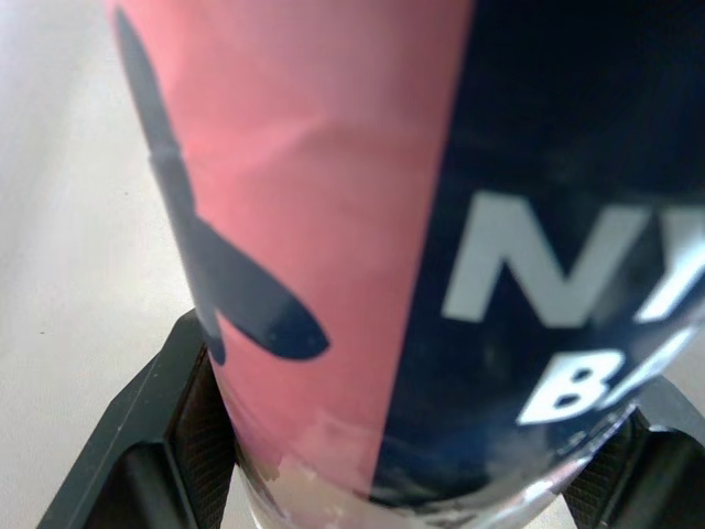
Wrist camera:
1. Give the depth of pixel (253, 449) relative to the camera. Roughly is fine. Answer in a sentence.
Relative to the camera, pixel (253, 449) sits at a depth of 67 mm.
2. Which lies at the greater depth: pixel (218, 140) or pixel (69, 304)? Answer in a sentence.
When pixel (218, 140) and pixel (69, 304) are compared by camera distance, the farther is pixel (69, 304).
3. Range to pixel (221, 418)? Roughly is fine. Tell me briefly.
The camera is separated from pixel (221, 418) by 71 mm.
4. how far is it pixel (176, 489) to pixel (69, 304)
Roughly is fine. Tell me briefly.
The estimated distance from pixel (69, 304) to pixel (176, 489) is 80 mm.
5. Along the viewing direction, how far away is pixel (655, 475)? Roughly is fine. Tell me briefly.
Looking through the camera, pixel (655, 475) is about 62 mm away.
